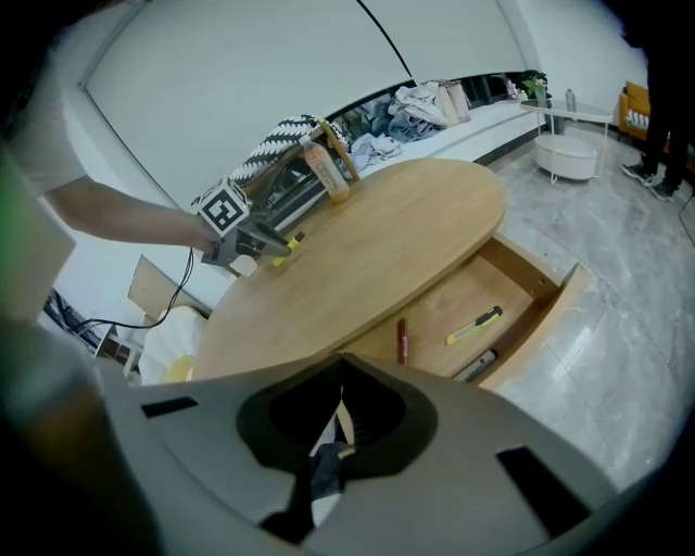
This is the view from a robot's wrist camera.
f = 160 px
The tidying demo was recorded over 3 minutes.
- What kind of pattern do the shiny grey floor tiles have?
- Marbled
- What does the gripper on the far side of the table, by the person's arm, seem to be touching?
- A small yellow and black object
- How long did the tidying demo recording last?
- It lasted 3 minutes.
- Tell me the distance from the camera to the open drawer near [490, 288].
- 22.5 centimeters.
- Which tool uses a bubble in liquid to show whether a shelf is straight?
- A spirit level
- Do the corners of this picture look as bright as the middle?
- No, the corners are much darker than the middle.
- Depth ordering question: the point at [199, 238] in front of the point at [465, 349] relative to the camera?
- No.
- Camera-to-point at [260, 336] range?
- It's roughly 29.9 centimeters from the lens.
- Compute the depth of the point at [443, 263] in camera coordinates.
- 18.7 centimeters, roughly.
